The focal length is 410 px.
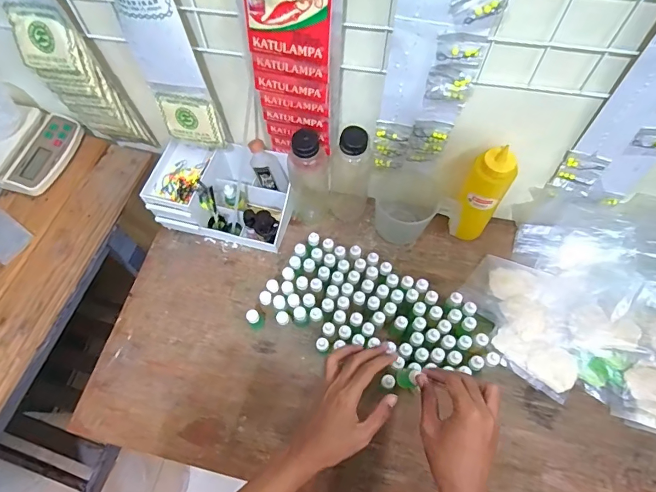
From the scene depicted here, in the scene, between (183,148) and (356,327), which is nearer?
(356,327)

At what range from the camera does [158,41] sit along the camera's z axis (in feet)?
1.688

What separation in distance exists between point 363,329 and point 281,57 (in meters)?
0.385

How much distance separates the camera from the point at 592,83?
1.579 ft

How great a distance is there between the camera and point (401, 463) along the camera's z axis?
58.4 centimetres

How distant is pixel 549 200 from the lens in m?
0.658

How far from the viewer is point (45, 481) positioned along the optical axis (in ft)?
4.096

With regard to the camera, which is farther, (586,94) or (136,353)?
(136,353)

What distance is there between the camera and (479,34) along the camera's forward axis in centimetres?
43.3

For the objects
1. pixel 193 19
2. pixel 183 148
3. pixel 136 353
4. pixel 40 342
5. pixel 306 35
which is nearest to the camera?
pixel 306 35

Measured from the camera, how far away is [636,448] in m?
0.574

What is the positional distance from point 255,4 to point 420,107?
0.231m

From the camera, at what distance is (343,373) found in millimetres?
497

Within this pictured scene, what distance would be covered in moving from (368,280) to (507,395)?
10.24 inches

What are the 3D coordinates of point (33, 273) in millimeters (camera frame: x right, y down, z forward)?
(-456, 42, 625)

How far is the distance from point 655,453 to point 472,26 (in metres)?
0.603

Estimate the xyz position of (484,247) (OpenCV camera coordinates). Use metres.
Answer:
(0.266, 0.004, 0.717)

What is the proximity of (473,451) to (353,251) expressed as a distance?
0.338m

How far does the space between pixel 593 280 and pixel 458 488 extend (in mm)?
399

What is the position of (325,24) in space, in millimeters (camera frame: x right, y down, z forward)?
(-4, -238, 446)

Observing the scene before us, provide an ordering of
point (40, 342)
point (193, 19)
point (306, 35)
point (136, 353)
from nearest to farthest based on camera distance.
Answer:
point (306, 35) < point (193, 19) < point (40, 342) < point (136, 353)

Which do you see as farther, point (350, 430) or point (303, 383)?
point (303, 383)

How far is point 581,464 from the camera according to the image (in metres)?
0.576
